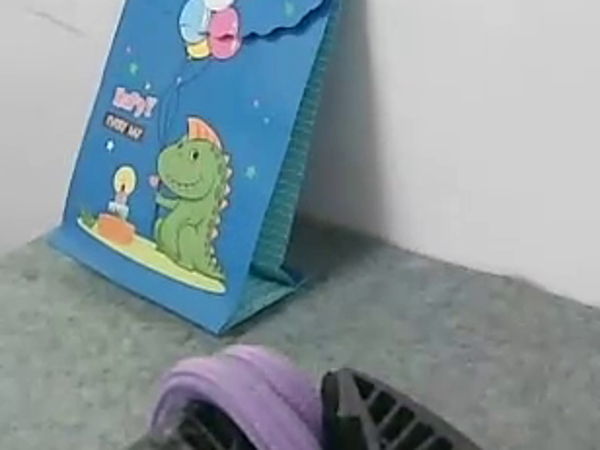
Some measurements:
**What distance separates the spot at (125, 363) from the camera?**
It's about 57.4 centimetres away.

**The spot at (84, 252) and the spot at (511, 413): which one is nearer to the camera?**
The spot at (511, 413) is the nearer one.

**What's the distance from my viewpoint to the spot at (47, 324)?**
The camera is 62.8 centimetres from the spot at (47, 324).

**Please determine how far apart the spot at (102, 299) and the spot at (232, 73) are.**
I get 18.9 centimetres.

